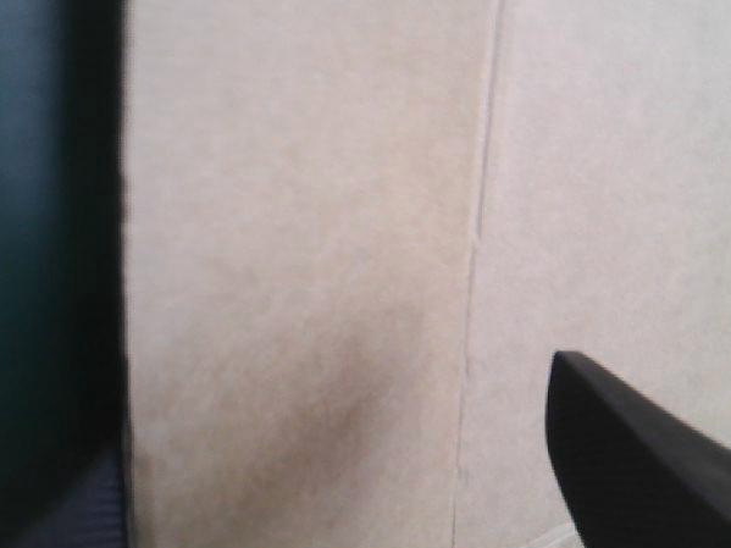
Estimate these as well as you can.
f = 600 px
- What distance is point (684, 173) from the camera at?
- 205 mm
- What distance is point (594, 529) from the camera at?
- 103 mm
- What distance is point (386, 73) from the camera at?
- 126 mm
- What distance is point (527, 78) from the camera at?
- 152 mm
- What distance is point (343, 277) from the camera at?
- 133 mm
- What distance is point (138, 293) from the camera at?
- 105 mm
